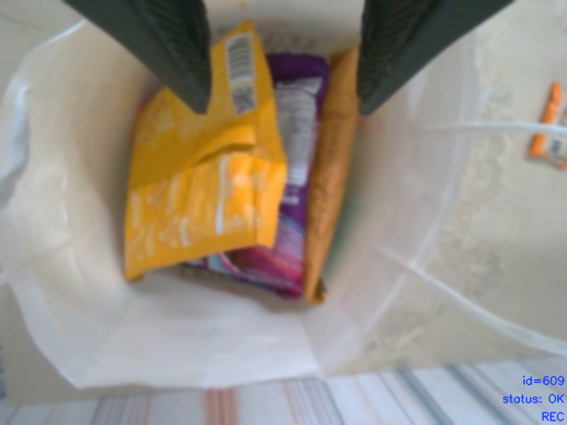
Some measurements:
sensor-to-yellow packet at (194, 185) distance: 19.6 cm
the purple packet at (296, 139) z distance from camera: 22.2 cm
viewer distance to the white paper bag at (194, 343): 19.2 cm
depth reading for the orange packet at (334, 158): 22.7 cm
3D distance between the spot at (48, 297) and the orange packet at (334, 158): 17.3 cm
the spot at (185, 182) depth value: 20.1 cm
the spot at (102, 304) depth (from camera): 18.8 cm
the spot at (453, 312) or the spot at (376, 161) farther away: The spot at (453, 312)
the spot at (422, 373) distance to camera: 51.7 cm
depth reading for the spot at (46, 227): 16.2 cm
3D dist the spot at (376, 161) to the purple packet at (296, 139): 5.3 cm
